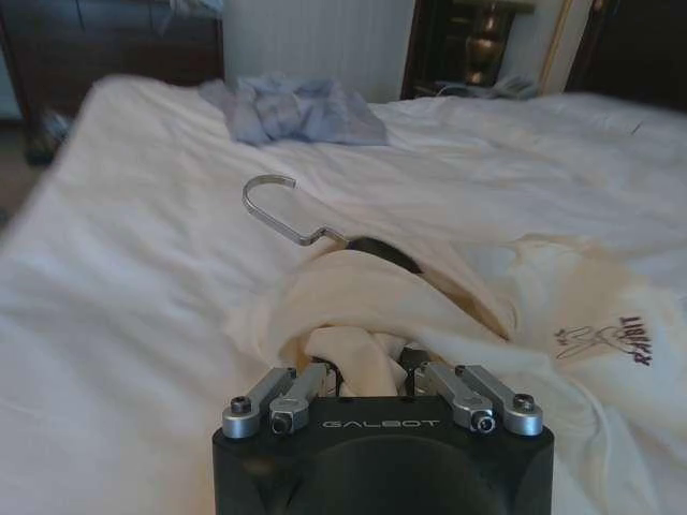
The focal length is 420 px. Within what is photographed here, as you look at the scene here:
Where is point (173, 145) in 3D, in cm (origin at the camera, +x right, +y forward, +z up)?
(-34.4, 84.2, 23.5)

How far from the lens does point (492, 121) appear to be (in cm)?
129.8

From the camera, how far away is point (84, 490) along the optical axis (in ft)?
0.83

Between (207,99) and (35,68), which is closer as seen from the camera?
(207,99)

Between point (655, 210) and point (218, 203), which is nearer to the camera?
point (218, 203)

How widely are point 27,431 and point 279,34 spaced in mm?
3356

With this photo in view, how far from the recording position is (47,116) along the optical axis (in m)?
2.41

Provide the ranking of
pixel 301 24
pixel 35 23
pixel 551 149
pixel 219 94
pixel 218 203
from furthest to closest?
pixel 301 24, pixel 35 23, pixel 219 94, pixel 551 149, pixel 218 203

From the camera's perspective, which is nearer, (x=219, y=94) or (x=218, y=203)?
(x=218, y=203)

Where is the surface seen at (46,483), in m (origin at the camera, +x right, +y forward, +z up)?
(-0.180, 0.253, -0.133)

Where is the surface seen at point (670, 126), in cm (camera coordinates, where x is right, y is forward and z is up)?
(112.2, 145.2, 47.3)

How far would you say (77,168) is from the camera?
0.67 m

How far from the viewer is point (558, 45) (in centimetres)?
215.9

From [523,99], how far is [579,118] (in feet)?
2.27

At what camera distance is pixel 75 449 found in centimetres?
27.3

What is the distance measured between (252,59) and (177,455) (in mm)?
3326

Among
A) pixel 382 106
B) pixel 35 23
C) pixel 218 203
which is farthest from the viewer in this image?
pixel 35 23

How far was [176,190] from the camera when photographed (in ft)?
2.08

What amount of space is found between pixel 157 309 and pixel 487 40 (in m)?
2.47

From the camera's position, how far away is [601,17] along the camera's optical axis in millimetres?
1902

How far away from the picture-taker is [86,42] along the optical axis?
7.652ft

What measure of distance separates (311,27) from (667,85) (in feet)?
7.77

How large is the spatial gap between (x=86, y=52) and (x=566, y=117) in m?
2.48
